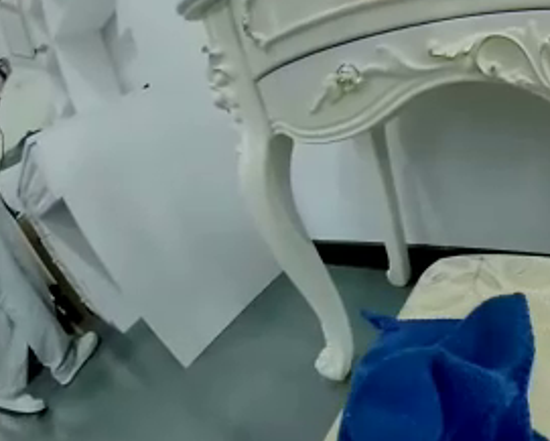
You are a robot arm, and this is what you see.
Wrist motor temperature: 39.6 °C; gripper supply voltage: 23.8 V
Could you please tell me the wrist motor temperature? The wrist motor temperature is 39.6 °C.
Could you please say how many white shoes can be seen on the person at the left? Two white shoes can be seen.
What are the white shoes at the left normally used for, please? Protecting feet while walking
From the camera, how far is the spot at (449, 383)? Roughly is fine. 8 centimetres
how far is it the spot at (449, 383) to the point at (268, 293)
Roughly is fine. 108 centimetres
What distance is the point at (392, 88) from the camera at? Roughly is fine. 29 centimetres
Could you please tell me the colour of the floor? Grey, slightly greenish
